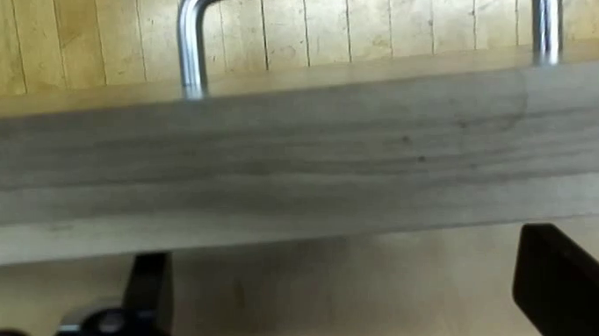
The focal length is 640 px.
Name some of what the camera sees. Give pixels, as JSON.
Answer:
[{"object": "open drawer", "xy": [272, 162]}]

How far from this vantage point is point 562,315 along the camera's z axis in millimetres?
147

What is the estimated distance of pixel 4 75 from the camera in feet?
2.85

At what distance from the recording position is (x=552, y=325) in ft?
0.50

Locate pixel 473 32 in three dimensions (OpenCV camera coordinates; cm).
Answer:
(23.6, -18.6, 92.8)

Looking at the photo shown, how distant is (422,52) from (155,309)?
849mm

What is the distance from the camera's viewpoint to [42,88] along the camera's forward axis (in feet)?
2.87

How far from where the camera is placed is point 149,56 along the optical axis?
88.4 cm

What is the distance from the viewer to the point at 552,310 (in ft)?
0.50

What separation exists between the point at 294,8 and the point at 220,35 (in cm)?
10.9

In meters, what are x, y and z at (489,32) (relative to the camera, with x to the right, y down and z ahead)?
(0.257, -0.186, 0.930)

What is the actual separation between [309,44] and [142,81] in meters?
0.24

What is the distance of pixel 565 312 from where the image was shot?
14.6cm

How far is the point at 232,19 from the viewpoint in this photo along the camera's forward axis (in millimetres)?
897
